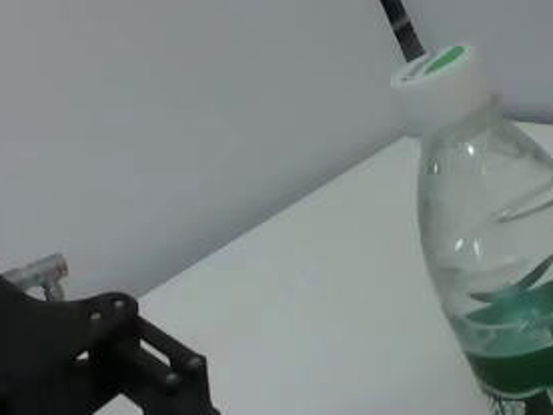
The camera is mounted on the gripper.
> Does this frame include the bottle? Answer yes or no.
yes
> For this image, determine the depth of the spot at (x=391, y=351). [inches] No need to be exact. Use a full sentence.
The estimated depth of the spot at (x=391, y=351) from the camera is 25 in.
